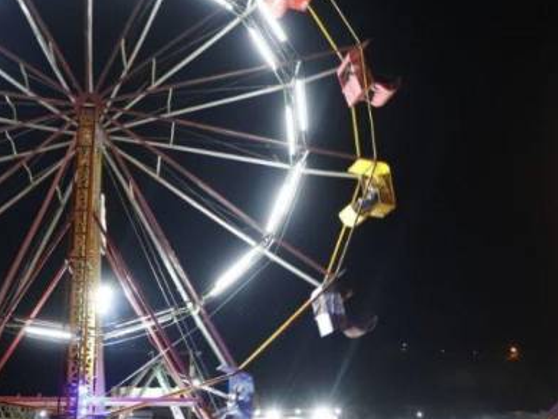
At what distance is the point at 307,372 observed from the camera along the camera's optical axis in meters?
80.5

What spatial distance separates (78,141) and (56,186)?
1.27 meters

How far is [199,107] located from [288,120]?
2.09 metres

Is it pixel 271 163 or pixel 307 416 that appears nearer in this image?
pixel 271 163

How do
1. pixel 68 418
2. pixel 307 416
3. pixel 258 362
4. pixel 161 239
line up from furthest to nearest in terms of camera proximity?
pixel 258 362
pixel 307 416
pixel 161 239
pixel 68 418

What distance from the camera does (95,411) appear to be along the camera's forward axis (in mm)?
16988

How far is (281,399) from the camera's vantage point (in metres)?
76.9

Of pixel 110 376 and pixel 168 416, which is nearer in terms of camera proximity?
pixel 168 416

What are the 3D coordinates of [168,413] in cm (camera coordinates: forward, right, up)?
(2556, -309, -571)

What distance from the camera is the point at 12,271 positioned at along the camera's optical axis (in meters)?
17.8

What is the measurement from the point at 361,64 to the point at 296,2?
194 cm

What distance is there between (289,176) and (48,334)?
6369 mm

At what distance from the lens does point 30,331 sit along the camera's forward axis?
1937 cm

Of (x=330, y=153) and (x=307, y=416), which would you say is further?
(x=307, y=416)

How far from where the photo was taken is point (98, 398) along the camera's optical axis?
17.0 m

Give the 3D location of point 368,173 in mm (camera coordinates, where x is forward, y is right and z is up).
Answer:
(19522, 1977, 800)

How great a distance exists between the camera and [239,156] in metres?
20.3

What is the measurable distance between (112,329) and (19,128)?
4977 mm

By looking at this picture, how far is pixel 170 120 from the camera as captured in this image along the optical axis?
19363 millimetres

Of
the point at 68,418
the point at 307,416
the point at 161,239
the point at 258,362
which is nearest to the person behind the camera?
the point at 68,418

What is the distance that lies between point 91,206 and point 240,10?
5.73 meters

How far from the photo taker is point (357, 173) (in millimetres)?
19713

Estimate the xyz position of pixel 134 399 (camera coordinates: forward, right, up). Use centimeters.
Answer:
(1734, -275, -360)
